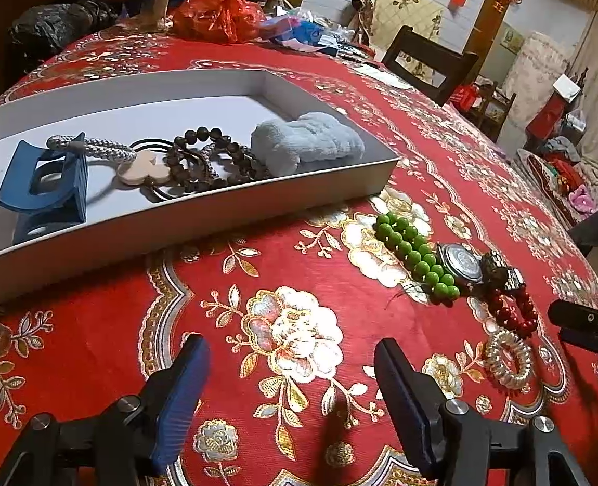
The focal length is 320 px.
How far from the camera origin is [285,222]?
0.198m

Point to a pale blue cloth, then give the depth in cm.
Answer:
(308, 141), 20.1 cm

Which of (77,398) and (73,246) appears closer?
(77,398)

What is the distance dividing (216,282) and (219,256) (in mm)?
18

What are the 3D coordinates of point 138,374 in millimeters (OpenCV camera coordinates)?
(-64, 52, 109)

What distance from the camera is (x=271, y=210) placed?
0.187 m

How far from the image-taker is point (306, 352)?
0.454 ft

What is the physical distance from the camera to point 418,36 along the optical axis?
0.875m

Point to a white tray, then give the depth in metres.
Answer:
[170, 226], 0.147 metres

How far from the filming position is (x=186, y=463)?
0.090 m

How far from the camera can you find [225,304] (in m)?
0.145

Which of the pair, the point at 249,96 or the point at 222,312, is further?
the point at 249,96

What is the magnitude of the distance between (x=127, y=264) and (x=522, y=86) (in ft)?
13.026

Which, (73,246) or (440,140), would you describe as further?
(440,140)

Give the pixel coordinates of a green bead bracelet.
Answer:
(417, 252)

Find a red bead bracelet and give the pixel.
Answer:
(514, 310)

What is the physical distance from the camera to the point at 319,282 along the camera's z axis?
170mm

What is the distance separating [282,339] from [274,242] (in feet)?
0.204

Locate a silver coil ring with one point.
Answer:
(508, 359)

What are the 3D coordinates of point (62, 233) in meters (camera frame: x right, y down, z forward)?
(-0.098, -0.006, 0.107)

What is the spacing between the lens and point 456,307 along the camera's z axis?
186 millimetres

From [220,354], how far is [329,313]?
5.9cm

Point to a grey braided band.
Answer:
(92, 146)
